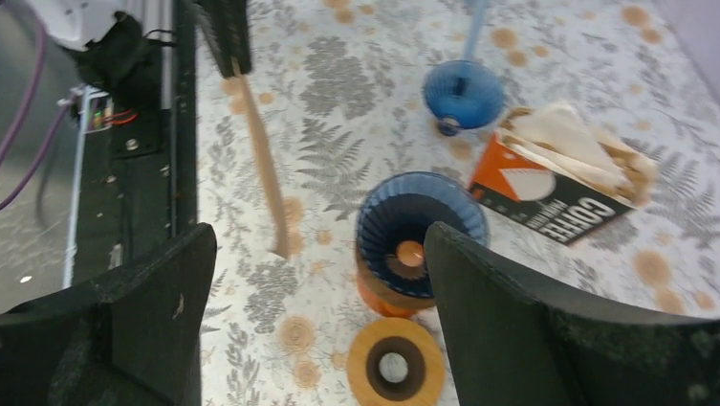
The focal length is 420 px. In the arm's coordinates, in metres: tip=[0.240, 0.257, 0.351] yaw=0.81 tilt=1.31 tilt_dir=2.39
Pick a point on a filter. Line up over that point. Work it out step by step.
Filter: at (418, 199)
Going straight down, the gripper lands at: (339, 328)
Error right in the picture ~ 0.071 m
Error up in the picture ~ 0.084 m
Picture right, in the arm's axes = (cos(yaw), sin(yaw)) = (cos(0.81), sin(0.81)) = (0.689, 0.724)
Picture up, in the arm's axes = (-sin(yaw), cos(yaw)) = (-0.724, 0.689)
Move = error right * picture right + error up * picture up = 0.071 * (0.689, 0.724) + 0.084 * (-0.724, 0.689) = (-0.012, 0.109) m
Goal = tip + move = (0.240, 0.257) + (-0.012, 0.109) = (0.228, 0.366) m
Length of the move = sqrt((-0.012)**2 + 0.109**2) = 0.110 m
Lined up before moving (within 0.02 m)? 0.110 >= 0.02, so no
